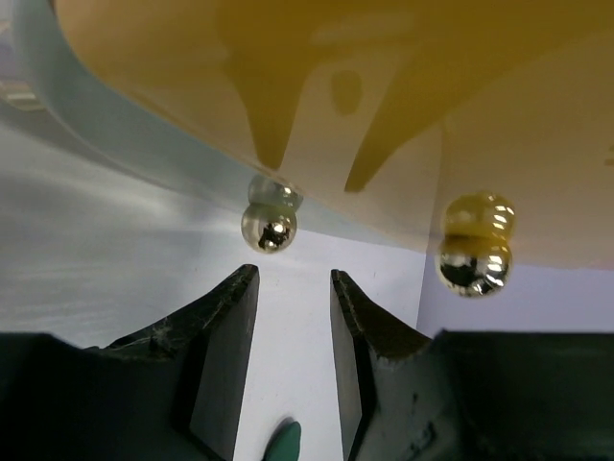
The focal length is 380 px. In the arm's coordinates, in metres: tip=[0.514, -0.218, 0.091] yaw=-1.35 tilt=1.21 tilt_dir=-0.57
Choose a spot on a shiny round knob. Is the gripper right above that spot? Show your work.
Shiny round knob: at (267, 226)
Where the gripper would land: (291, 276)
Offset right in the image ≈ -0.002 m
Offset up in the image ≈ 0.020 m
Image right, in the arm's axes = (cos(yaw), sin(yaw)) = (cos(-1.35), sin(-1.35)) = (0.219, -0.976)
Image up, in the arm's axes = (-sin(yaw), cos(yaw)) = (0.976, 0.219)
Move = offset right × image right + offset up × image up = -0.002 × (0.219, -0.976) + 0.020 × (0.976, 0.219) = (0.019, 0.006) m
New position = tip + move = (0.514, -0.218) + (0.019, 0.006) = (0.533, -0.212) m
Distance to move = √(0.019² + 0.006²) = 0.01992 m
Lined up (within 0.02 m)? 0.01992 < 0.02, so yes
